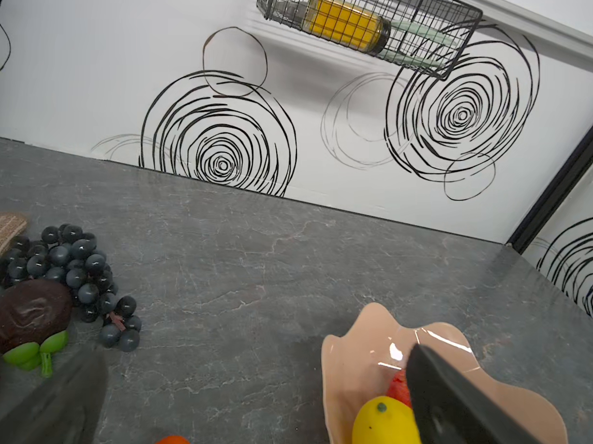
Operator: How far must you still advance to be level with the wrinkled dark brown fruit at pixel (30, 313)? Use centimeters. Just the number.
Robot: 12.8
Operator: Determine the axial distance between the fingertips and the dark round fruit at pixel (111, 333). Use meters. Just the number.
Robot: 0.143
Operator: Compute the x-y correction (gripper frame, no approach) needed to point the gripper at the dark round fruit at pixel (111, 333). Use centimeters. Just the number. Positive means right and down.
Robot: (-13.1, 16.5)
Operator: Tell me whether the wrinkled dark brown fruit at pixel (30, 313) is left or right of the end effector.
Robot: left
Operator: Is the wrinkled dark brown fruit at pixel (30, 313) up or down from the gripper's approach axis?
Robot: down
